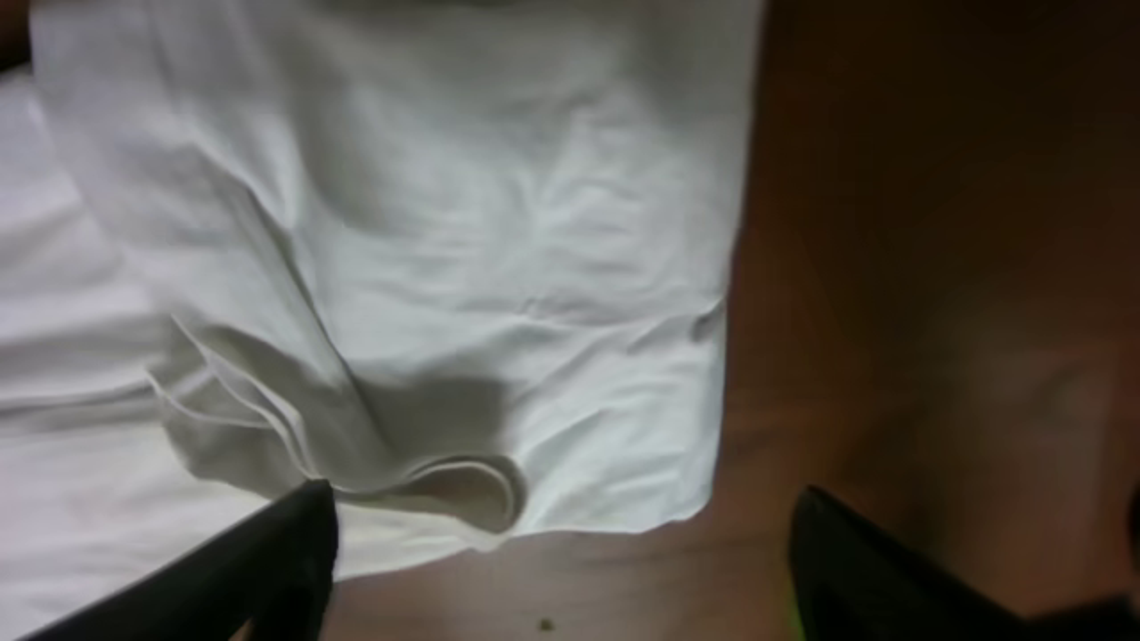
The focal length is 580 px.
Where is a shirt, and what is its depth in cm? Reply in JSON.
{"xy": [446, 232], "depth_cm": 15.0}
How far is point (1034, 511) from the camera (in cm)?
30.5
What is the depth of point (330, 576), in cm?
9.2
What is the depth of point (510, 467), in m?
0.19
